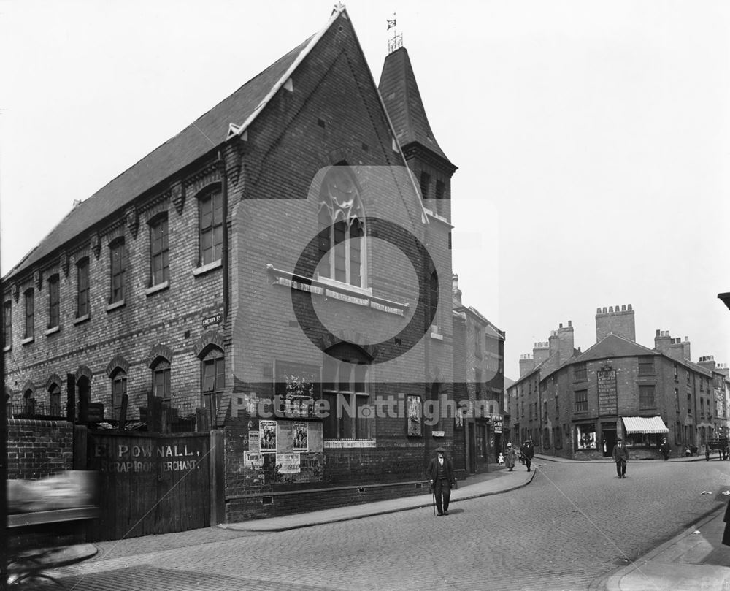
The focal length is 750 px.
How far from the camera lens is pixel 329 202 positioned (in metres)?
20.1

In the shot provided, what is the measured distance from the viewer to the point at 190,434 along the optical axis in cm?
1573

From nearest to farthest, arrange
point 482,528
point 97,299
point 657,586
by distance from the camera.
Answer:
point 657,586
point 482,528
point 97,299

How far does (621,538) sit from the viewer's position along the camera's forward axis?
12953 millimetres

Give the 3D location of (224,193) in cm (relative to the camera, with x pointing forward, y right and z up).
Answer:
(1759, -331, 239)

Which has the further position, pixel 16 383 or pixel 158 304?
pixel 16 383

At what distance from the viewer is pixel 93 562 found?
11.5 m

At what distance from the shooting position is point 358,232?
20.8 meters

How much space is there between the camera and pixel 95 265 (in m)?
22.8

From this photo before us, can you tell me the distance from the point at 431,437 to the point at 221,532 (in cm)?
944

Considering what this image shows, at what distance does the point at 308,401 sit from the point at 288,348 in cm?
145

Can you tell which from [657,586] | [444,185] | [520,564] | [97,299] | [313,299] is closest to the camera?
[657,586]

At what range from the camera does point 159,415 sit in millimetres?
15883

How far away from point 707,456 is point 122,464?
145ft

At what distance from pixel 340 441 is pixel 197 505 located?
4715mm

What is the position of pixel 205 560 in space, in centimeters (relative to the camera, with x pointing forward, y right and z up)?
(1140, -244, -405)

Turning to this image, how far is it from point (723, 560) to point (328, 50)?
51.1ft

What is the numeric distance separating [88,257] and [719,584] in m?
19.9

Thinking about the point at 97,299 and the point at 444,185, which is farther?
the point at 444,185

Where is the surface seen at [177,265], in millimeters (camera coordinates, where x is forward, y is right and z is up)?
(19047, -4796, 764)

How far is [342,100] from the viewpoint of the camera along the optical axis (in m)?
20.7

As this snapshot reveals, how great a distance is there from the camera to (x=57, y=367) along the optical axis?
80.0 ft

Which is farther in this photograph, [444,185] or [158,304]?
[444,185]
